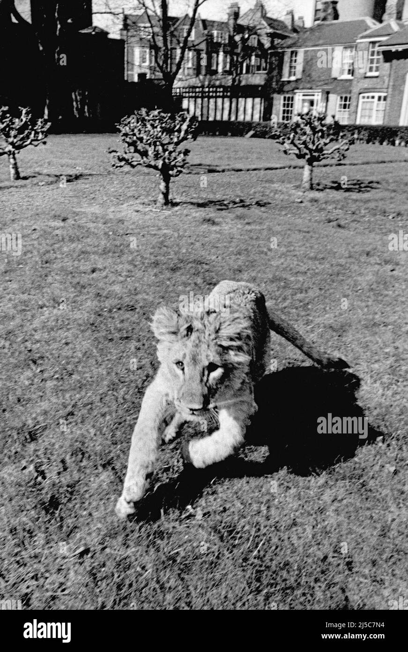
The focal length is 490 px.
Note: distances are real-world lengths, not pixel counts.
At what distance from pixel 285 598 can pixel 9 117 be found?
54.7ft

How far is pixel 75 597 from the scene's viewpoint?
3174mm

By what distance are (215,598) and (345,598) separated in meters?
0.87

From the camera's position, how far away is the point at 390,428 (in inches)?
190

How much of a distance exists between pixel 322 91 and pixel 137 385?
151 feet

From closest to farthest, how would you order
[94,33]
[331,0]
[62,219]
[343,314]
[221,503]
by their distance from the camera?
[221,503] < [343,314] < [62,219] < [94,33] < [331,0]

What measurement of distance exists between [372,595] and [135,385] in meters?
3.03

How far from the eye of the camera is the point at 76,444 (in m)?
4.46

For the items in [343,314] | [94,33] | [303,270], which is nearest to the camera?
[343,314]

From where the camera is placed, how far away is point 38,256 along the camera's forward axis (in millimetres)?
9359

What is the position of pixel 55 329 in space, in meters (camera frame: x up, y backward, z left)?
(-0.04, -6.68, 2.04)

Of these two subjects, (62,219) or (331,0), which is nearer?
(62,219)

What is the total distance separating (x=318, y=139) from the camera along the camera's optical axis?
15094mm

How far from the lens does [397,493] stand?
401 centimetres

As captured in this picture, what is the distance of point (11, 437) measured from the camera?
4.55 m

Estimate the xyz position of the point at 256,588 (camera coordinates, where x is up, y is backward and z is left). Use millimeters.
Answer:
(-1759, -3271, -355)

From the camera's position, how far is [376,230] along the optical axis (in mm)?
11875

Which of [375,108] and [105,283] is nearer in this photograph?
[105,283]

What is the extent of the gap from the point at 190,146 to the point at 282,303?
21154mm

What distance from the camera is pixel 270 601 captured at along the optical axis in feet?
10.5

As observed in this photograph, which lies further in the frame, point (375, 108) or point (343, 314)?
point (375, 108)

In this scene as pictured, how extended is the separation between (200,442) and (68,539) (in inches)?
47.1

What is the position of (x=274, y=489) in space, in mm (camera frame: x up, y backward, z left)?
(-1354, -4062, -585)
